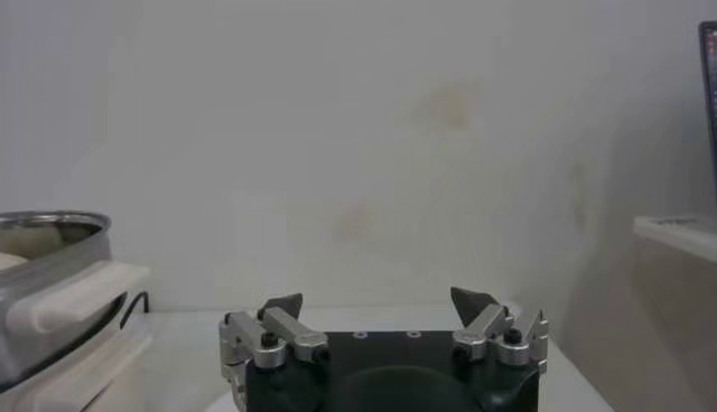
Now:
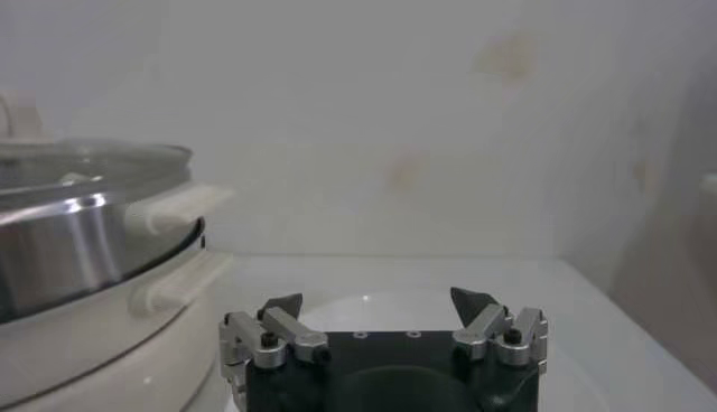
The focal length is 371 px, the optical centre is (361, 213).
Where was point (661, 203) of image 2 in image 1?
[600, 243]
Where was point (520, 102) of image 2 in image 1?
[460, 151]
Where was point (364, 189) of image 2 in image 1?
[312, 240]
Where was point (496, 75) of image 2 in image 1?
[436, 126]
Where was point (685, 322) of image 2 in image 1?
[633, 357]
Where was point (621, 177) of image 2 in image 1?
[561, 220]
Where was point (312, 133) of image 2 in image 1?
[255, 186]
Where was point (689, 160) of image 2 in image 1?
[621, 202]
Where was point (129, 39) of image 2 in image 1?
[61, 95]
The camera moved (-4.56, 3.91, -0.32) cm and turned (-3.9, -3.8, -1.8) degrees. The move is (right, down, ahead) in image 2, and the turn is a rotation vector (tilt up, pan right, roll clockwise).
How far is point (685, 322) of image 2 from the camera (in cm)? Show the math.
In image 1: (633, 357)
Lens distortion: small
Without the rotation = (633, 357) rotated by (3.9, 3.8, 1.8) degrees = (661, 344)
Shift in x = 661 - 685 = -24 px
Pixels from centre = 661 - 361 = 300 px
Depth = (focal length × move right - pixels from centre × move ahead) / shift = (371 × (-4.56) - 300 × (-0.32)) / (-24) = (-1691.76 - (-96)) / (-24) = -1595.76 / (-24) = 66.5 cm
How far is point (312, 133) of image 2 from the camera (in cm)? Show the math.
In image 1: (255, 186)
Lens distortion: small
Without the rotation = (255, 186) rotated by (3.9, 3.8, 1.8) degrees = (282, 158)
Shift in x = 282 - 312 = -30 px
Pixels from centre = 282 - 361 = -79 px
Depth = (focal length × move right - pixels from centre × move ahead) / shift = (371 × (-4.56) - (-79) × (-0.32)) / (-30) = (-1691.76 - 25.28) / (-30) = -1717.04 / (-30) = 57.2 cm
